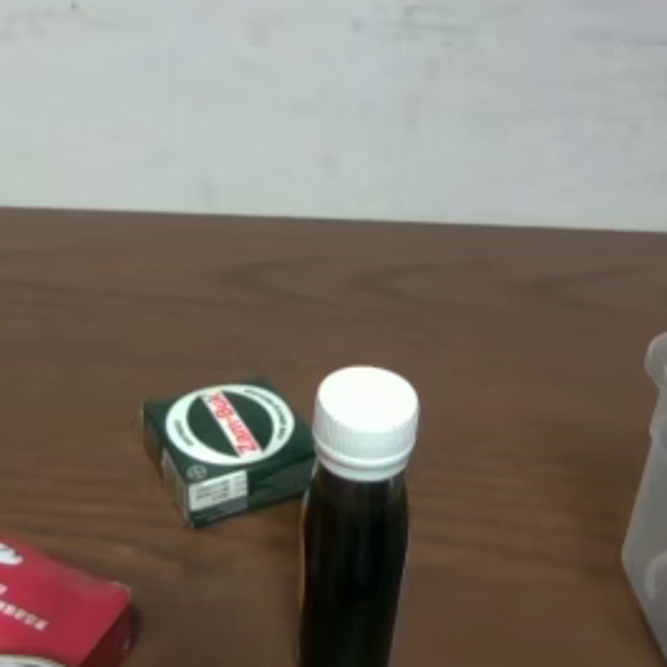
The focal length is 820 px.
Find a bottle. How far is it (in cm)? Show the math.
Location: (368, 409)
Opposite edges: (304, 529), (407, 537)
Apparent size = √((407 − 304)² + (537 − 529)²) = 103 px
True size ≈ 3.1 cm
Depth = focal length × true size ÷ apparent size = 820 × 3.1 ÷ 103 = 24.7 cm
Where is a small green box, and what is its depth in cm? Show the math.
Location: (227, 439)
Opposite edges: (211, 390), (249, 510)
Apparent size = √((249 − 211)² + (510 − 390)²) = 126 px
True size ≈ 5.8 cm
Depth = focal length × true size ÷ apparent size = 820 × 5.8 ÷ 126 = 37.7 cm
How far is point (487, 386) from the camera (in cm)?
44.0
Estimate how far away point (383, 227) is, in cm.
61.7
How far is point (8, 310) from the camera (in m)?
0.487
